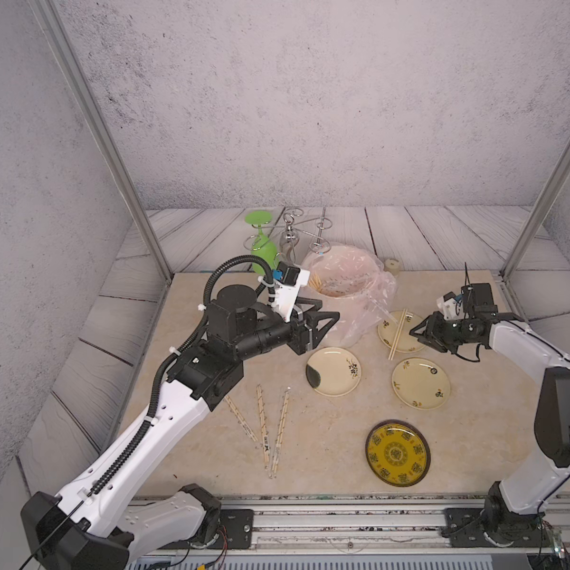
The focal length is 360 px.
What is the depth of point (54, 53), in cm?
75.1
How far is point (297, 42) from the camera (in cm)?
76.9
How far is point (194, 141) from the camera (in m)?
0.929
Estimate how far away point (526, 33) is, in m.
0.759
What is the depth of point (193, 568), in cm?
70.6
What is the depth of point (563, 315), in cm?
100.4
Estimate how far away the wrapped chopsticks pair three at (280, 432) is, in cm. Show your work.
Endpoints: (271, 478), (289, 387)
Real span ≈ 22.3 cm
Span in the image = √((289 − 271)² + (478 − 387)²) = 93 px
Distance = focal length × real span ÷ span in the image = 360 × 22.3 ÷ 93 = 86.3 cm
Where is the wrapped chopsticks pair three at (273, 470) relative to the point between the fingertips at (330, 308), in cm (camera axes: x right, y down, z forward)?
-12.6, 37.4, 16.6
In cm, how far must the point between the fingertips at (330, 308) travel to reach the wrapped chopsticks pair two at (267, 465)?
42.9
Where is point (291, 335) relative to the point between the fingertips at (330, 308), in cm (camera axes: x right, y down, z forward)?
-6.8, 4.2, -6.5
